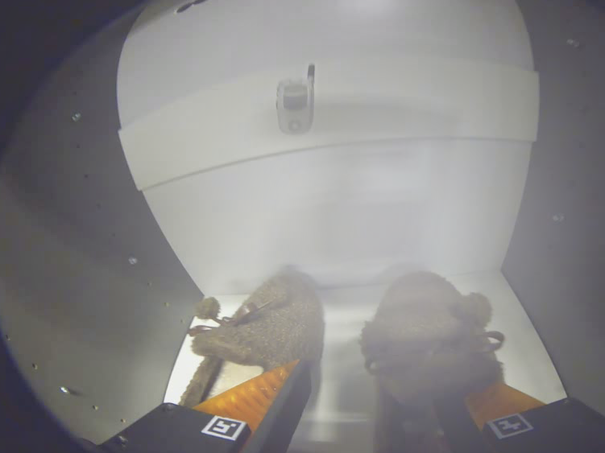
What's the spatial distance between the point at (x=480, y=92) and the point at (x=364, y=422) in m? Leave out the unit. 0.280
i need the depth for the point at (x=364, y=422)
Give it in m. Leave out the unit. 0.131
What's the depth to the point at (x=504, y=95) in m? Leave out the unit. 0.124
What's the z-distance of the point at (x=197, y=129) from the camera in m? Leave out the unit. 0.187
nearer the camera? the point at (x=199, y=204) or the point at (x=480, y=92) point at (x=480, y=92)
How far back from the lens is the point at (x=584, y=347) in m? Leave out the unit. 0.075
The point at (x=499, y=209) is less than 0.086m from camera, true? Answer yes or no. no
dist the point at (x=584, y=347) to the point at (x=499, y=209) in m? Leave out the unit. 0.150
